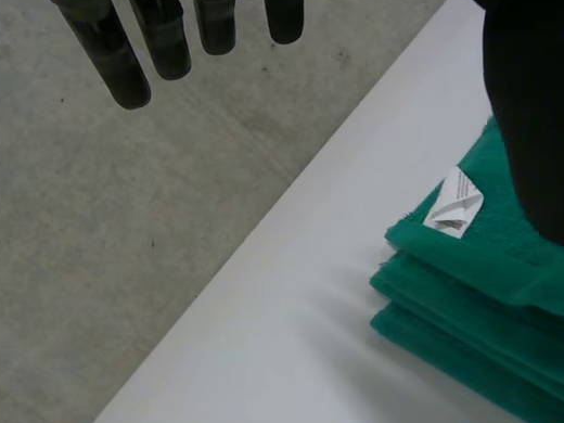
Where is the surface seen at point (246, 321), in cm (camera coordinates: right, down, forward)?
(-3.5, 10.9, 42.8)

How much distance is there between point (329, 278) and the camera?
14.02 inches

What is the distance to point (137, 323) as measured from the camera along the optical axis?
2.041ft

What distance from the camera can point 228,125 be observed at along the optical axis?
643mm

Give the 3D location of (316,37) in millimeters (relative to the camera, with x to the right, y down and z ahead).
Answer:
(55, -281, 675)

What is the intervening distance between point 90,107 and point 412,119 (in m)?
0.425

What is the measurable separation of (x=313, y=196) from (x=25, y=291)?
40.2cm

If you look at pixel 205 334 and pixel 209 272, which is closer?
pixel 205 334

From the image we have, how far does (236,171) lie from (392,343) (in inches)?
17.55

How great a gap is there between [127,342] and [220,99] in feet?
1.241

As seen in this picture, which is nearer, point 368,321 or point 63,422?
point 368,321

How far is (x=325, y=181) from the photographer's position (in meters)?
0.544

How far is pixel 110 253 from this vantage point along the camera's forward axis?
60.5cm

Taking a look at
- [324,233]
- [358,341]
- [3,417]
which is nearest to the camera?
[358,341]

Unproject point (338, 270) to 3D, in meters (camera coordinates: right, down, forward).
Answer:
(0.047, 0.049, 0.352)

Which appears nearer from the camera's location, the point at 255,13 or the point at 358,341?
the point at 358,341

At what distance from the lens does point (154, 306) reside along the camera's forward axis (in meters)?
0.628

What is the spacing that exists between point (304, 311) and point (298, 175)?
36.2 centimetres

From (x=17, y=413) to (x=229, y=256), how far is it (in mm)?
345

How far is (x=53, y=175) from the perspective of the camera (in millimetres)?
576

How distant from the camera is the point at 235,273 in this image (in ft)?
1.874

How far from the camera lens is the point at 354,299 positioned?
30.7 cm

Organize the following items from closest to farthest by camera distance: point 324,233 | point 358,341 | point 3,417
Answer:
point 358,341 < point 324,233 < point 3,417
